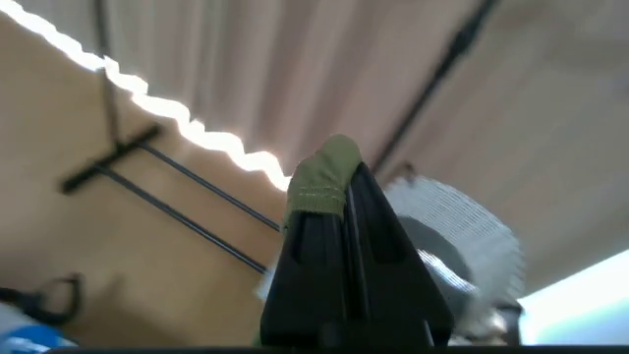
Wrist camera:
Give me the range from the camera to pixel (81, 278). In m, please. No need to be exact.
Roughly 0.75 m.
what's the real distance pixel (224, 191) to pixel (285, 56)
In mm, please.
Roughly 453 mm.
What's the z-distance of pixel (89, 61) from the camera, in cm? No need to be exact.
Roughly 113 cm.
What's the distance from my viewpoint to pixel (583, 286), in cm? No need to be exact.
Roughly 90 cm.
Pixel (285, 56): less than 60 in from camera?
Yes.
